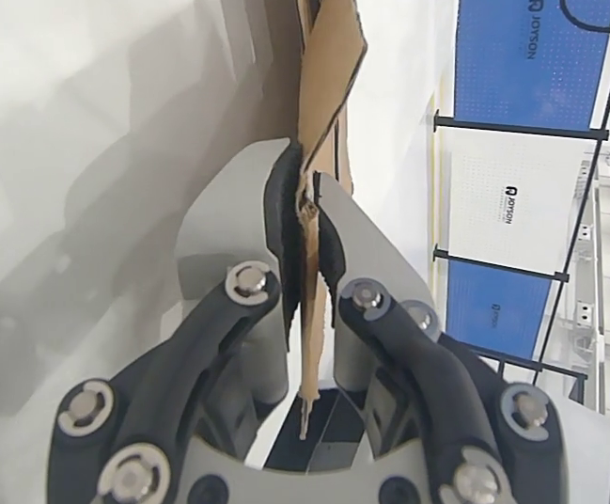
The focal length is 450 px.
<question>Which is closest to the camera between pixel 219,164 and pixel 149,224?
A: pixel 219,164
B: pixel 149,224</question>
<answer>B</answer>
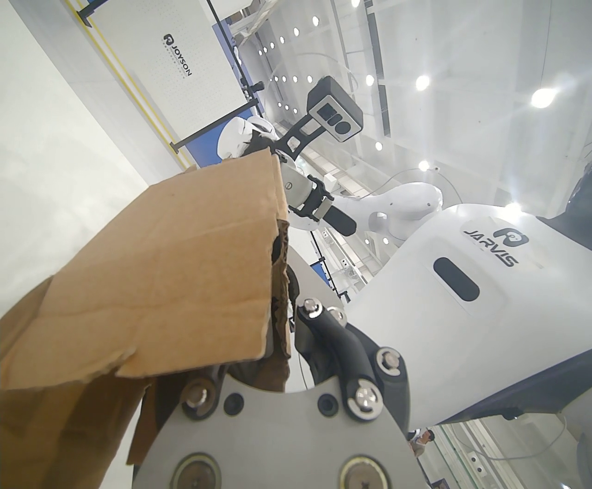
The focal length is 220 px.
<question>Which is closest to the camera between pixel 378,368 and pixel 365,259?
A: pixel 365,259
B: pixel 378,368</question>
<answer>B</answer>
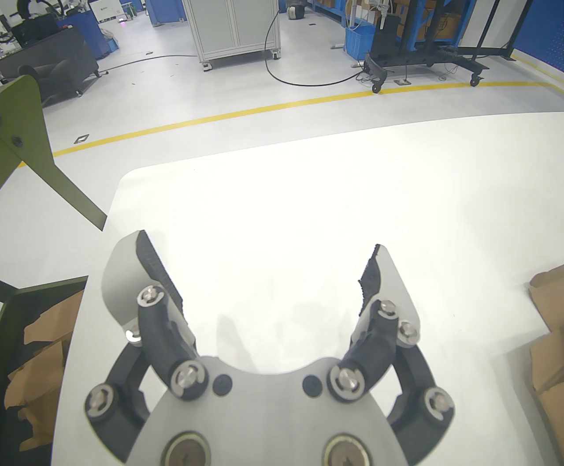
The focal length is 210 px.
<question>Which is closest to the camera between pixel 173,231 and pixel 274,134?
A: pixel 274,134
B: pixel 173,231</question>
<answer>B</answer>
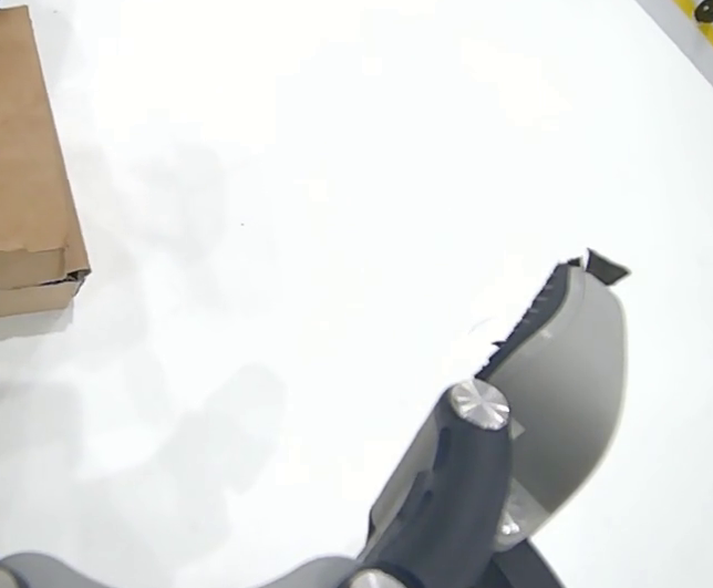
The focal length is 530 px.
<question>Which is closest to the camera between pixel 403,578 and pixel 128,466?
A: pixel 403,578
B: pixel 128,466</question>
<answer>A</answer>
